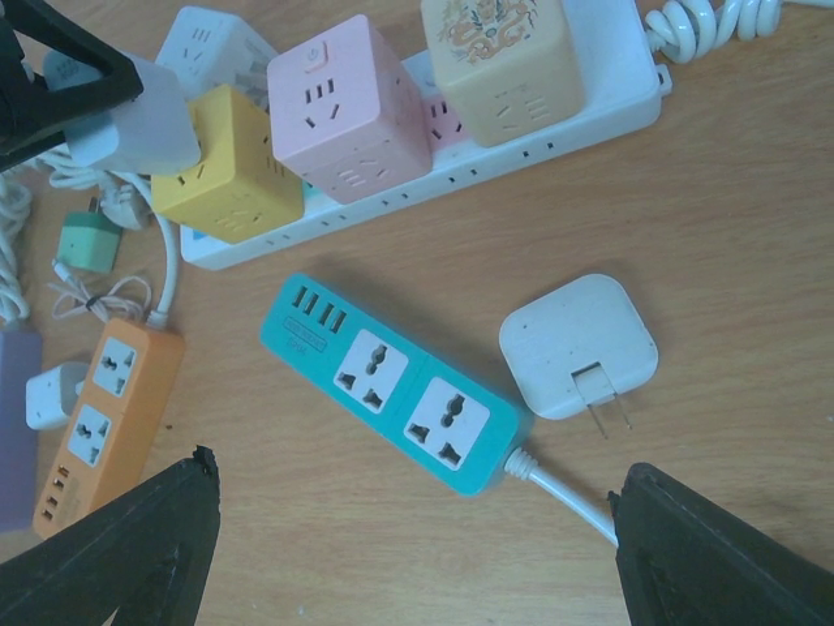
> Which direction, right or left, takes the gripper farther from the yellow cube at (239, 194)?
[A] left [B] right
B
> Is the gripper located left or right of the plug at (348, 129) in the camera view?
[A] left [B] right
B
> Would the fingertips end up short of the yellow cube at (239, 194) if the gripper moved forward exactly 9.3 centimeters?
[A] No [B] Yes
B
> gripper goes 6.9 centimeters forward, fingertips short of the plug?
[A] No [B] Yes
B
